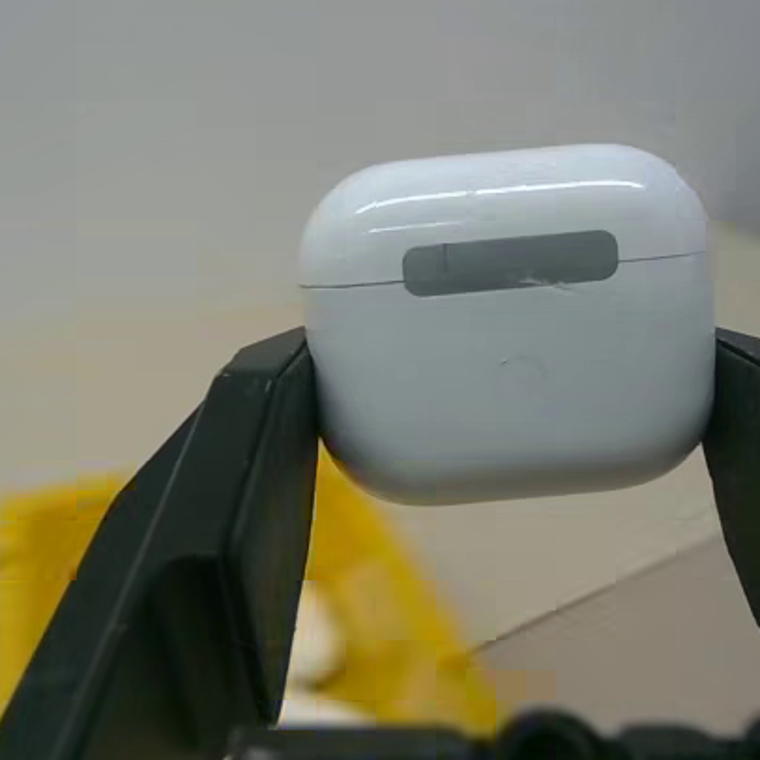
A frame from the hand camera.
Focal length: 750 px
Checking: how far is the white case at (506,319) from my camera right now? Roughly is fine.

approx. 0.08 meters

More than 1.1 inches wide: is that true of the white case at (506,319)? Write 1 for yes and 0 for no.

1

